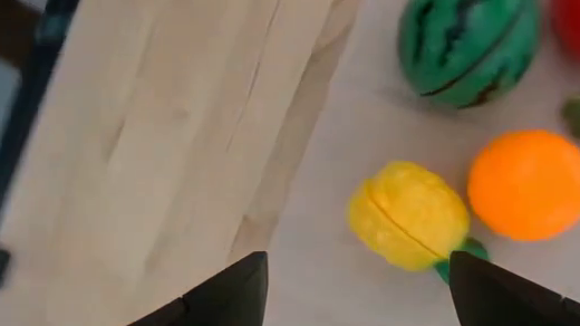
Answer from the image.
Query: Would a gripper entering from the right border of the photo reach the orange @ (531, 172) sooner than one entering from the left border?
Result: yes
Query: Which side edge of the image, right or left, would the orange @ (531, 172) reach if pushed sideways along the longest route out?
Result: left
